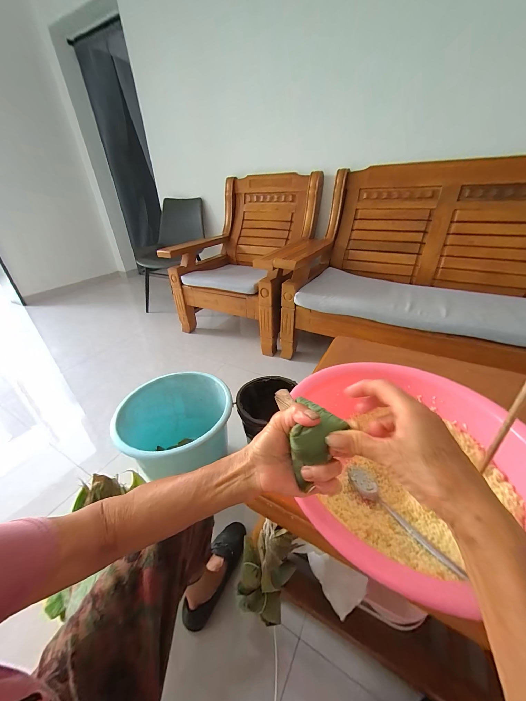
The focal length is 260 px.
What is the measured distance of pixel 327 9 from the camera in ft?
2.28

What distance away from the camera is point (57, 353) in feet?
5.46

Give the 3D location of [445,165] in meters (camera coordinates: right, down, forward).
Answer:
(0.916, -0.930, 1.284)

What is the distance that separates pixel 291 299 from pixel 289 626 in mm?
1156

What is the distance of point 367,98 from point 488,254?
961 mm

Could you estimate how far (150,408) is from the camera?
2.917 feet

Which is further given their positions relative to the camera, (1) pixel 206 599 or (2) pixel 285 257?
(2) pixel 285 257

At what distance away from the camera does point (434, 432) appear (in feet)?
0.63

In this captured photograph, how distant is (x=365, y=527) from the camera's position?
12.64 inches

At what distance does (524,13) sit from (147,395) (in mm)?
2168

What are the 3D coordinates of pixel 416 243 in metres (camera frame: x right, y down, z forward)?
(0.820, -0.576, 1.368)

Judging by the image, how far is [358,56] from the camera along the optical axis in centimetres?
97.7

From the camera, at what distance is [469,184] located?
123.1cm

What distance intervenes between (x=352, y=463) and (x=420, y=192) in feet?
4.99

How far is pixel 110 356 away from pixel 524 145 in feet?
9.60

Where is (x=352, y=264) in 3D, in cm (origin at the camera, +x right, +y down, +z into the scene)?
(54.3, -52.0, 154.6)

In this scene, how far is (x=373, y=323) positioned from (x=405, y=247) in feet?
1.92

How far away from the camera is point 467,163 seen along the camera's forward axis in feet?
4.05

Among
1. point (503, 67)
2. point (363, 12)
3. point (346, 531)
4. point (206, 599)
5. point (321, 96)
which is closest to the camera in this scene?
point (346, 531)

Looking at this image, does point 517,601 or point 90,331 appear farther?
point 90,331

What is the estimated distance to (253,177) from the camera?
1.79 m

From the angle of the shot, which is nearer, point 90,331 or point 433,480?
point 433,480

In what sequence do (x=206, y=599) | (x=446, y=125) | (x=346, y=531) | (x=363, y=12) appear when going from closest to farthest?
(x=346, y=531)
(x=206, y=599)
(x=363, y=12)
(x=446, y=125)
